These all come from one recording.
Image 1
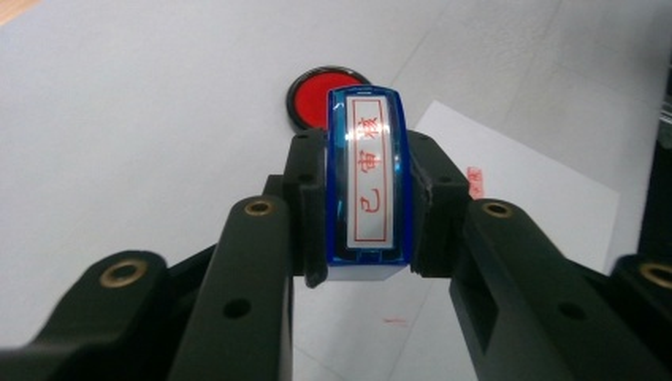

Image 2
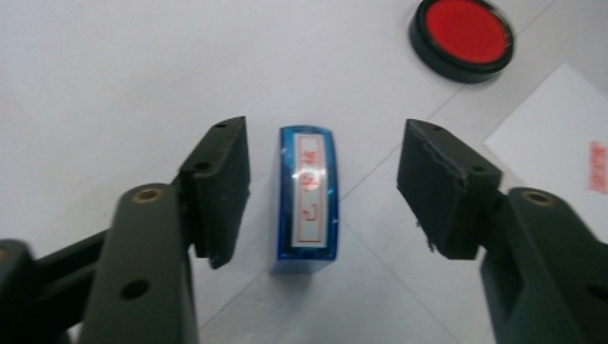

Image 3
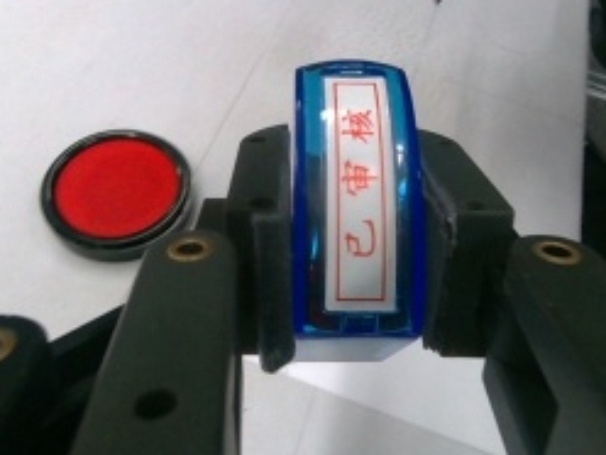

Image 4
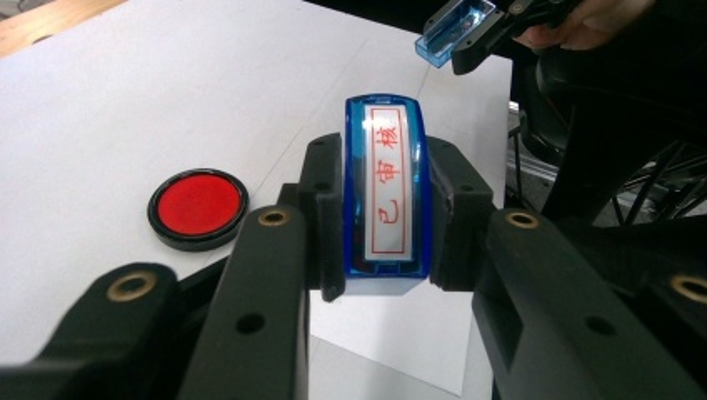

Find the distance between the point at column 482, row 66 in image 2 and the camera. 19.1 centimeters.
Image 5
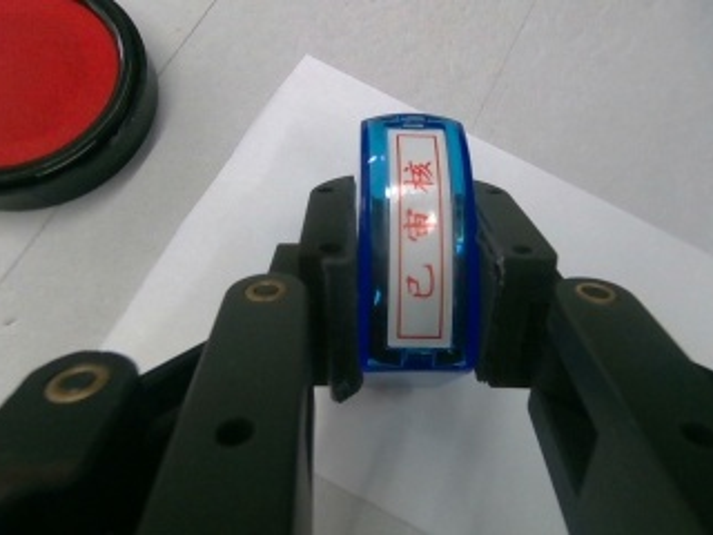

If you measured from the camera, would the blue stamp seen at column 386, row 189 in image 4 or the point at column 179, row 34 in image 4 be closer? The blue stamp seen at column 386, row 189 in image 4.
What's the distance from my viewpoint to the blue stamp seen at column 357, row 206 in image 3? 9.6 centimeters.
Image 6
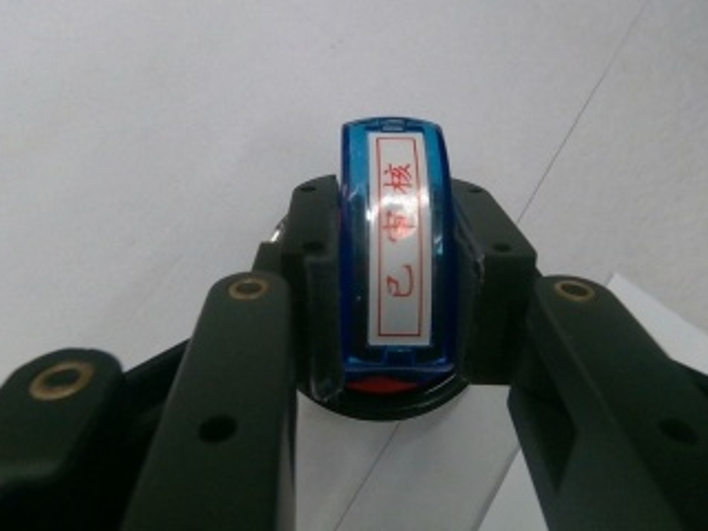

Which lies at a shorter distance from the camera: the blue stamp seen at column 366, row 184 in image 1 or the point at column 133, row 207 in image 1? The blue stamp seen at column 366, row 184 in image 1.
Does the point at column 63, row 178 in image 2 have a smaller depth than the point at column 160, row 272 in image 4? No.
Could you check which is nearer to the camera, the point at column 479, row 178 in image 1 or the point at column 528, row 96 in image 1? The point at column 479, row 178 in image 1.
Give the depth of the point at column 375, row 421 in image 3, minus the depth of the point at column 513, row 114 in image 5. 6.7 centimeters.
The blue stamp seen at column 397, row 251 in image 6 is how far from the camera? 9.8 centimeters.
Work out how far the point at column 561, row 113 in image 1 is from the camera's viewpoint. 27.2 centimeters.
